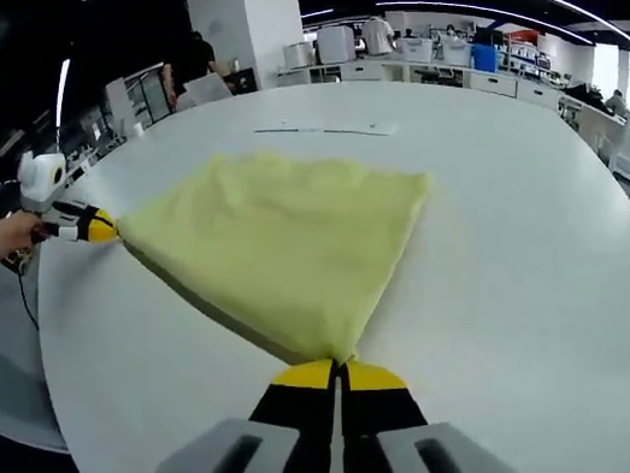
Tell me the distance from the viewpoint to the garment at column 286, row 242. Report lengths in centimeters. -> 19.4 cm
Tell me the distance from the viewpoint to the point at column 293, row 63. Report lengths in centimeters. -> 213.4 cm
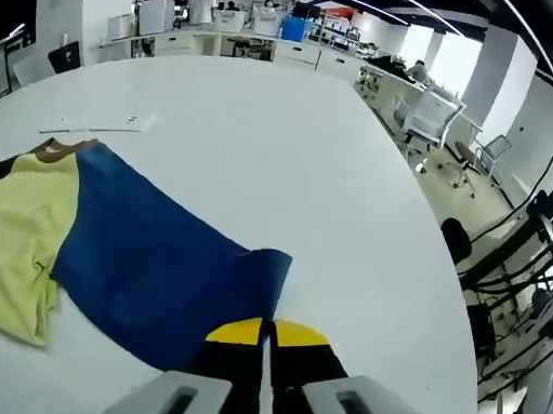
Tell me the distance from the viewpoint to the blue sleeve at column 155, row 261. Report lengths in centimeters. -> 16.0 cm
Tell me the distance from the viewpoint to the point at column 301, row 50. Report lengths in centimeters. -> 166.5 cm
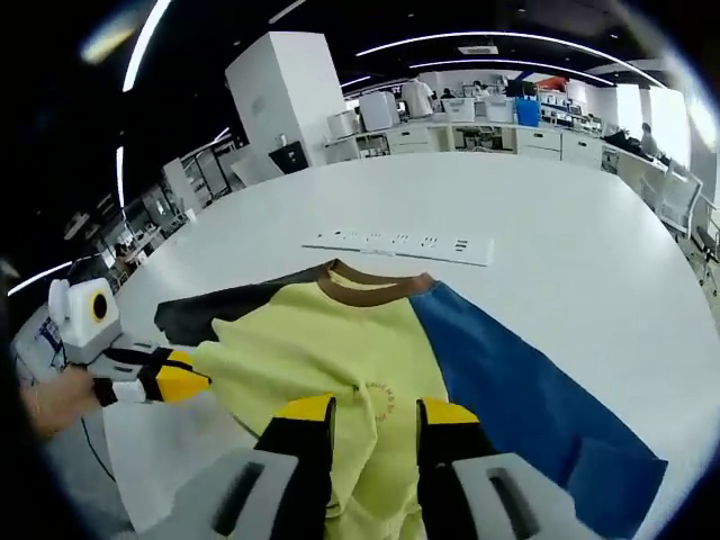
Tell me the distance from the viewpoint to the point at column 367, row 154. Report lengths in centimeters. -> 296.6 cm
Tell me the distance from the viewpoint to the point at column 372, row 489. Report lengths in centimeters. -> 11.2 cm
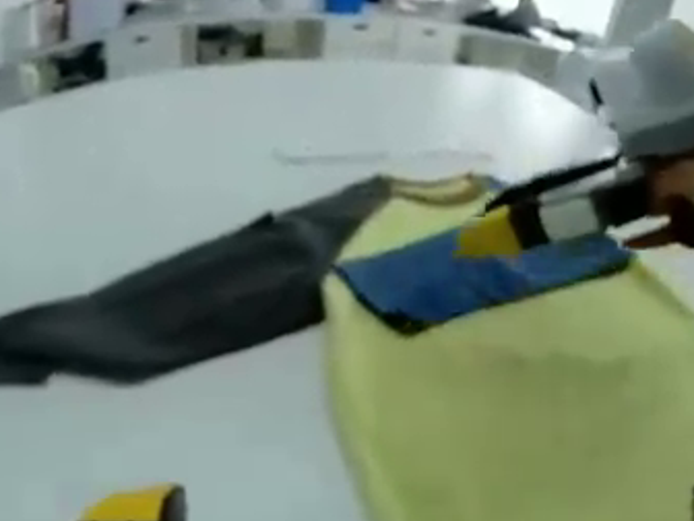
Tell me the distance from the viewpoint to the blue sleeve at column 474, row 282. Report lengths in centimeters. -> 34.2 cm
Tell me the distance from the viewpoint to the garment at column 556, row 420. Report lengths in centimeters. -> 23.9 cm
